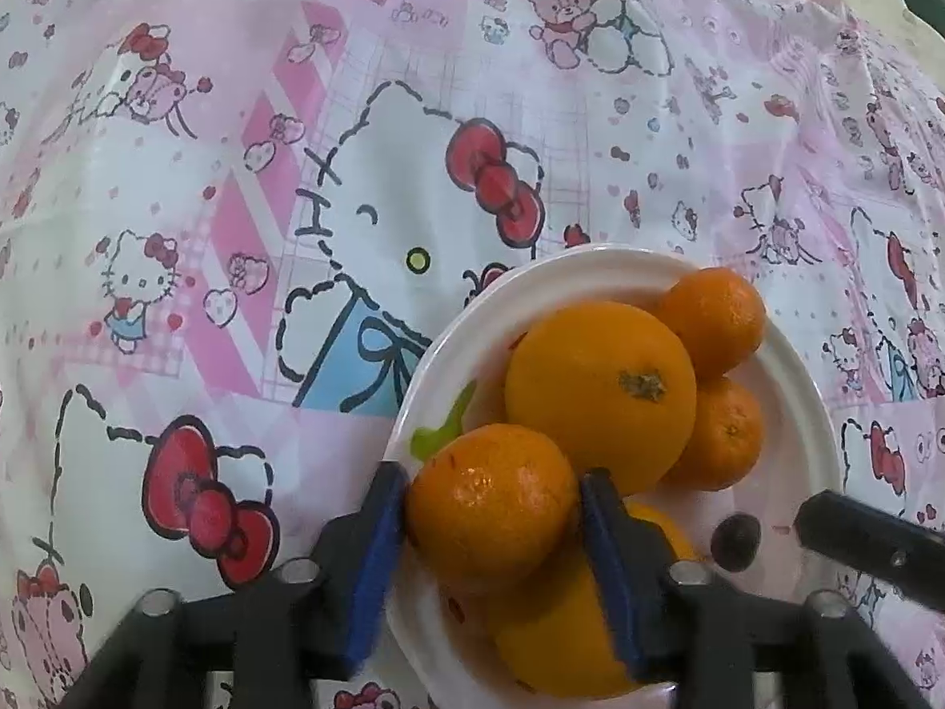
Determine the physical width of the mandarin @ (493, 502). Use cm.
4.2 centimeters

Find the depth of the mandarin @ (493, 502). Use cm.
10.3 centimeters

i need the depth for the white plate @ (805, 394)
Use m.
0.191 meters

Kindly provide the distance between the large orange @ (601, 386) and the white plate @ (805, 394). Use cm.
12.8 centimeters

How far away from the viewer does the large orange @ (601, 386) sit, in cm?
13.2 centimeters

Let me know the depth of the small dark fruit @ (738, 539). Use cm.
16.4 centimeters

